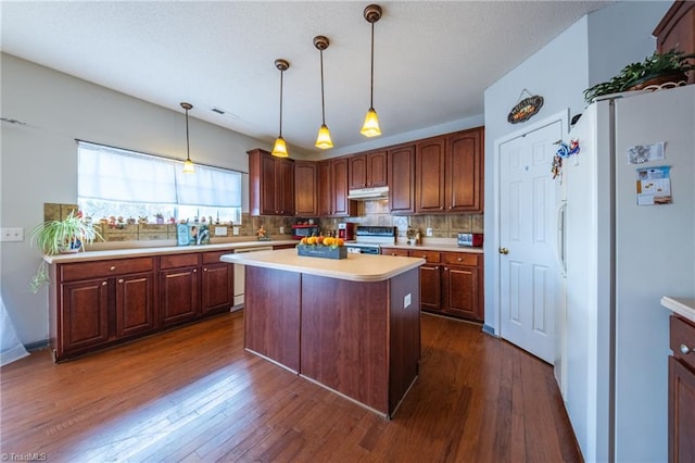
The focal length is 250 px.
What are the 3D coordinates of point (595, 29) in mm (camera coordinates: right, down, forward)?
(1797, -1458, 1841)

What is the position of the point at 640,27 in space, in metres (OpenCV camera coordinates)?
(2.01, -1.40, 1.75)

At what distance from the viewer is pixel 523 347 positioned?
7.93 feet

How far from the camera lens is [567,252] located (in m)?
1.56

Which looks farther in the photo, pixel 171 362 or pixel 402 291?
pixel 171 362

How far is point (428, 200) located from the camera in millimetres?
3654

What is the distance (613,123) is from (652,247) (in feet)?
1.81

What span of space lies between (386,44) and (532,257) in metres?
2.28

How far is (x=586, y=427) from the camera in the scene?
4.02ft

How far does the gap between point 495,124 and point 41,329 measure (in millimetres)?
5009

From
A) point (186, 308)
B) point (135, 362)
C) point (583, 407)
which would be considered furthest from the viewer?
point (186, 308)

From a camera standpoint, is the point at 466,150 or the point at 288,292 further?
the point at 466,150

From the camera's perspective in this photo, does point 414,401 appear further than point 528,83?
No

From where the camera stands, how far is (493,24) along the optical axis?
193 cm

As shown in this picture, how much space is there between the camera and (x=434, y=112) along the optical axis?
345 cm

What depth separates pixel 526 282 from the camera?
2.42 m

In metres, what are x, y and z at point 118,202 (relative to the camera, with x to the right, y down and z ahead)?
(-2.68, -0.34, 2.98)

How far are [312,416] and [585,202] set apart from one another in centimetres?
194

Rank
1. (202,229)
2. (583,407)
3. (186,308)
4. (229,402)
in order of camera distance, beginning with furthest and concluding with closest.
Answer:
1. (202,229)
2. (186,308)
3. (229,402)
4. (583,407)

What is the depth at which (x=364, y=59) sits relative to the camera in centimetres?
230

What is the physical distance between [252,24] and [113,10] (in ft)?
3.06

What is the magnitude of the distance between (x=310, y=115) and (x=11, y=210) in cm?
314

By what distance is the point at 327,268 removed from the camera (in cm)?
166
